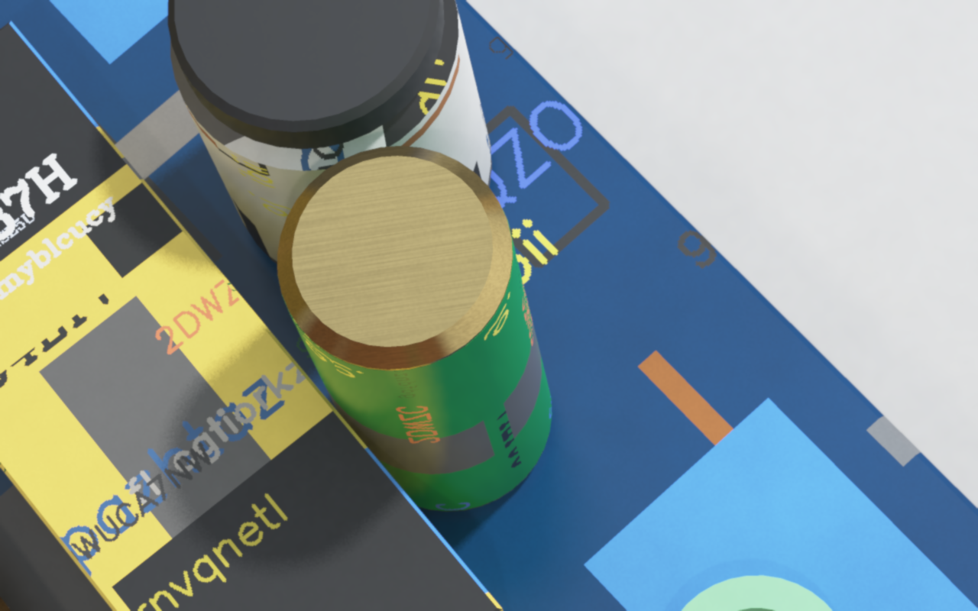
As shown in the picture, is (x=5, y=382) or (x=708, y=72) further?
(x=708, y=72)

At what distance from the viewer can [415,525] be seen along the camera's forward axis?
71.4 centimetres

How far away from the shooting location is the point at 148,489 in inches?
28.45

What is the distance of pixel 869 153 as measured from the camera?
169.2 cm

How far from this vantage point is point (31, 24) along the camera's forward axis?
2.781 feet

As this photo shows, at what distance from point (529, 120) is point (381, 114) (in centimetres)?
11.9

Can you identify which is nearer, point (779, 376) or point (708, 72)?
point (779, 376)

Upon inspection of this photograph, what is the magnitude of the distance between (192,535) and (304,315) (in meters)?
0.075

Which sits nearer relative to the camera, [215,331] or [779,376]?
[215,331]

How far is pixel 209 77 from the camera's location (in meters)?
0.711

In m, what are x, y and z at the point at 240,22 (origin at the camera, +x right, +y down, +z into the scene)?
(-0.059, -0.067, 0.714)

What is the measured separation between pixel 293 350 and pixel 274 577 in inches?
4.34

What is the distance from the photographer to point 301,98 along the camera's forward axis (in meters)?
0.707

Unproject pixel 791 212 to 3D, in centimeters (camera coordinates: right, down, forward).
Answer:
(16.8, -5.2, 168.5)

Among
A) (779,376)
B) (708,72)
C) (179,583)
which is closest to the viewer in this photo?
(179,583)

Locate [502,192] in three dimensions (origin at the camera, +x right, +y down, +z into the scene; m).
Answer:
(0.004, -0.030, 0.819)

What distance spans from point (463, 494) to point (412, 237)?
118 millimetres

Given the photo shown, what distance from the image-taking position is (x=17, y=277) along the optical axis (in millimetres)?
743

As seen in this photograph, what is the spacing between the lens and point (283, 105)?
2.319 ft

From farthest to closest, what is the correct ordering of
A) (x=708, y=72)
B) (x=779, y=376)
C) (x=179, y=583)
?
(x=708, y=72) > (x=779, y=376) > (x=179, y=583)

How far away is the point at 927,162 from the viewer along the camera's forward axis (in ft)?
5.536

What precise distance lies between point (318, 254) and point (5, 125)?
120 mm

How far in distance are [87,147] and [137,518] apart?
97 millimetres
